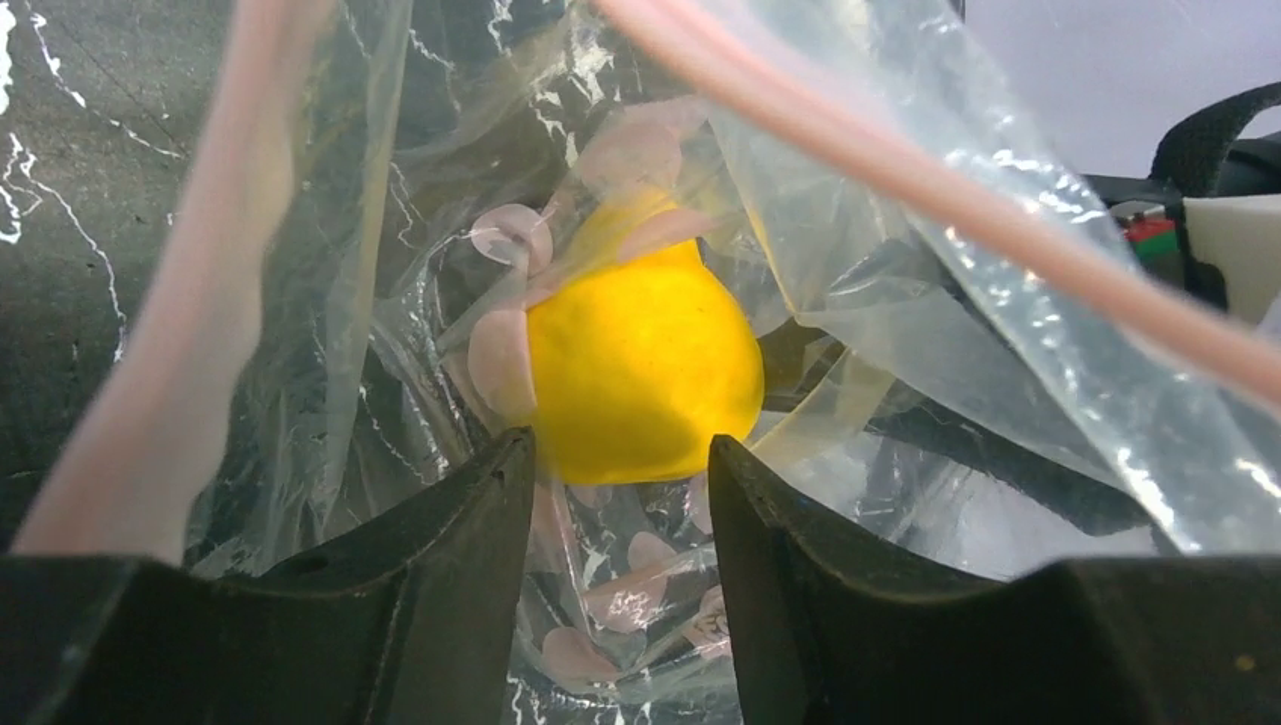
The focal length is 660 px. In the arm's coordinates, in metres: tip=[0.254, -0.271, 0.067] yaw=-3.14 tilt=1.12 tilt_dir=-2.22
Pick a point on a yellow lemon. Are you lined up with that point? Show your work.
Yellow lemon: at (642, 343)
Where the gripper would land if it went straight down: (590, 441)
Offset right in the picture: about 0.007 m
Offset up in the picture: about 0.023 m
Picture right, in the arm's axes = (cos(yaw), sin(yaw)) = (cos(-3.14), sin(-3.14)) = (-1.000, -0.002)
Picture up, in the arm's axes = (-sin(yaw), cos(yaw)) = (0.002, -1.000)
Move = offset right * picture right + offset up * picture up = 0.007 * (-1.000, -0.002) + 0.023 * (0.002, -1.000) = (-0.007, -0.023) m
New position = tip + move = (0.254, -0.271) + (-0.007, -0.023) = (0.247, -0.294) m
Distance to move = sqrt((-0.007)^2 + (-0.023)^2) = 0.024 m
Lined up (within 0.02 m)? 0.024 >= 0.02, so no
